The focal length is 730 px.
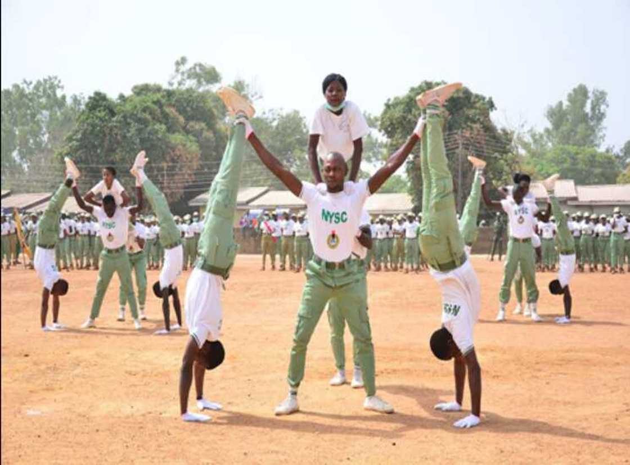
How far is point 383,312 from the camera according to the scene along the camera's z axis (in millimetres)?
16281

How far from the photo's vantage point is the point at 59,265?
106 feet

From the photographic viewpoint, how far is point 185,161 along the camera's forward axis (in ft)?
179

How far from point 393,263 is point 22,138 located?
51503mm

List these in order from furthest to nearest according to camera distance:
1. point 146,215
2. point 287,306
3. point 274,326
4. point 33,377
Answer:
point 146,215
point 287,306
point 274,326
point 33,377

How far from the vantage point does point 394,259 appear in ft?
102

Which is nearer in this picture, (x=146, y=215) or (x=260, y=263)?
(x=260, y=263)

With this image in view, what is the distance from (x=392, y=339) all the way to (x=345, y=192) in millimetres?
5442

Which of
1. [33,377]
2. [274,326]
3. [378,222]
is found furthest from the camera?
[378,222]

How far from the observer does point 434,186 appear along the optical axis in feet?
23.4

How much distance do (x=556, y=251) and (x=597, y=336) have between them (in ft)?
60.5

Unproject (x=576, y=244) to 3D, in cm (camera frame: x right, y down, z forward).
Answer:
(1074, 51, 2989)

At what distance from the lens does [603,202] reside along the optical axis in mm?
46625

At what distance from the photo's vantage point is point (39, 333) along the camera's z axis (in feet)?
44.3

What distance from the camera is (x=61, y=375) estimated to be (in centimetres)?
961

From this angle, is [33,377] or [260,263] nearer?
[33,377]

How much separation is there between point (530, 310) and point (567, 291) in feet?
2.99

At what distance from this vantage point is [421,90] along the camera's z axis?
44.1 meters

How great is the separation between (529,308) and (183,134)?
45257 millimetres

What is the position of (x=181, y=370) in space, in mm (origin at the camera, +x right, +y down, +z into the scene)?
(-1342, 1396, 7336)

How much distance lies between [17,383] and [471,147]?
3832 centimetres

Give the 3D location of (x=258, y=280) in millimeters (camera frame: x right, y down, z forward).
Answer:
(-1987, 1700, 25547)

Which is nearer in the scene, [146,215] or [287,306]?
[287,306]
